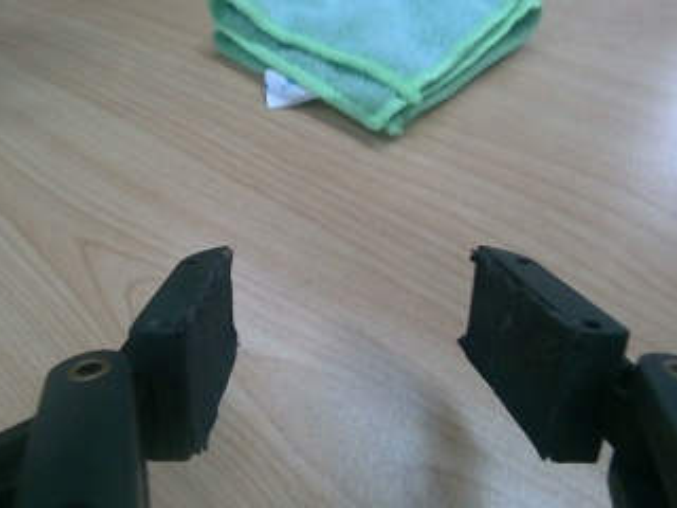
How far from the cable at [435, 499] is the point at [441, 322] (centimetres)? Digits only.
Not in frame
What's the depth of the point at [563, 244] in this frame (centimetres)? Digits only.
15.7
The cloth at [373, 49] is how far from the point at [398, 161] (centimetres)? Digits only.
5.3
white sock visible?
No
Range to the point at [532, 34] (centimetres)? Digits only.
24.8
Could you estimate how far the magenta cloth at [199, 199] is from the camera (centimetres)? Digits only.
Not found
